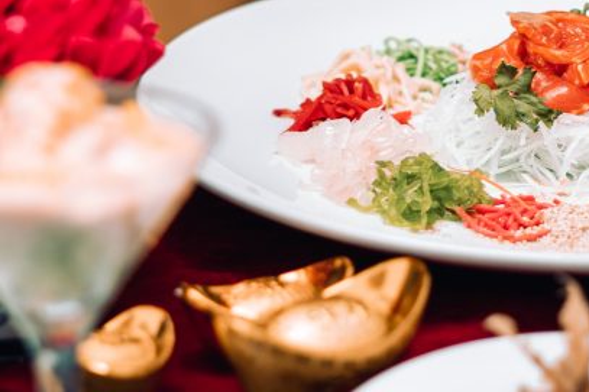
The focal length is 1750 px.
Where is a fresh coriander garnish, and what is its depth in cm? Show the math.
Position in the image: (513, 99)
Endpoints: (479, 84), (554, 119)
Span in pixels = √((554 - 479)² + (119 - 84)²) = 83 px
Actual span ≈ 4.1 cm
Distance = focal length × actual span / span in pixels = 1750 × 4.1 / 83 = 86.4 cm
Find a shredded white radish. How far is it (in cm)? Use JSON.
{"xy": [562, 143], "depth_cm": 89.0}
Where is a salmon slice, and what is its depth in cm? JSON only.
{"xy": [568, 41], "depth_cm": 88.6}
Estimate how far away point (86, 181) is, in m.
0.542
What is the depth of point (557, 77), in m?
0.889
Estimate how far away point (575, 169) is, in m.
0.883
